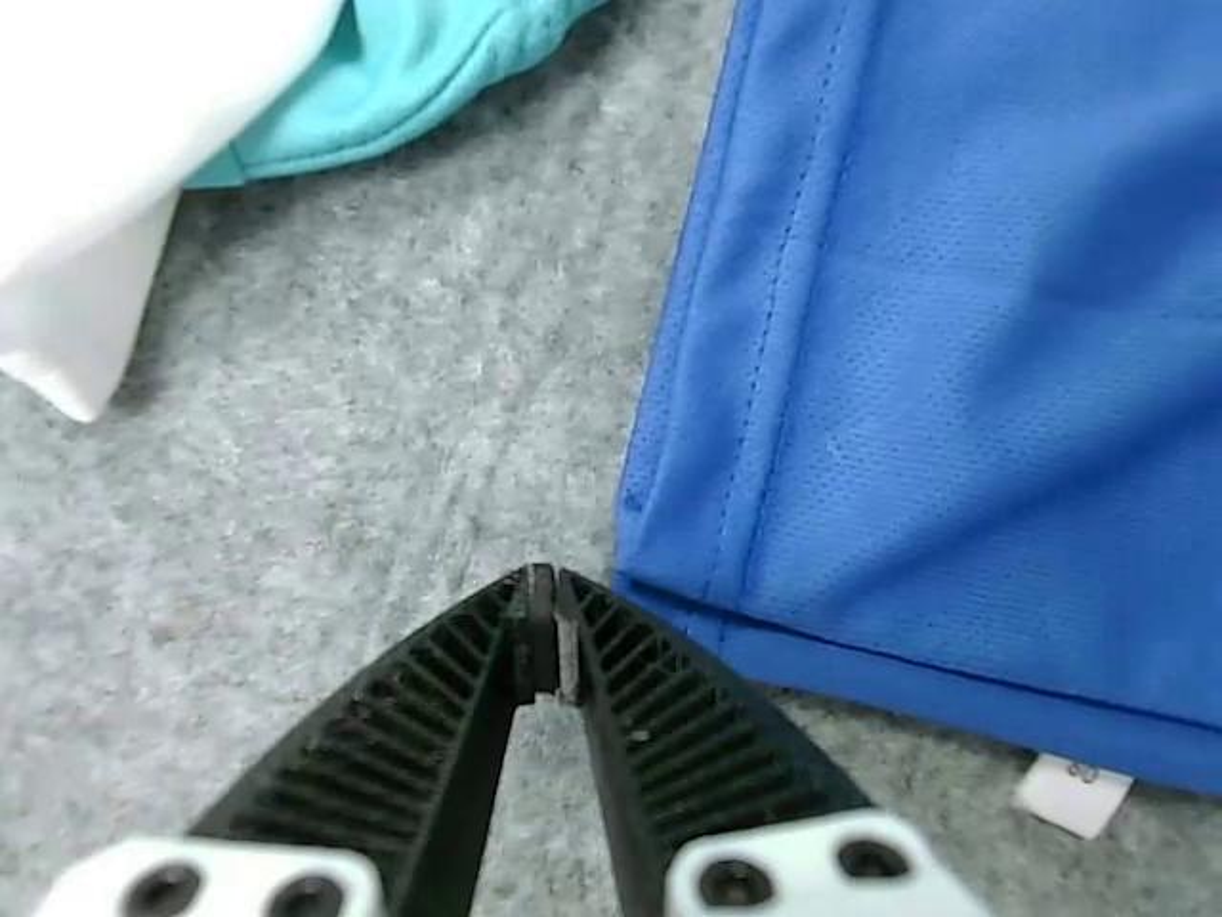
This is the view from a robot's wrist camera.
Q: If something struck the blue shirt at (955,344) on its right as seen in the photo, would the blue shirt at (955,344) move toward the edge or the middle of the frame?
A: the middle
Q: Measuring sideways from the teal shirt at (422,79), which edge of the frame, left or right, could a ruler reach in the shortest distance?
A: left
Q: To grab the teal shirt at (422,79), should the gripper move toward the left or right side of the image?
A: left
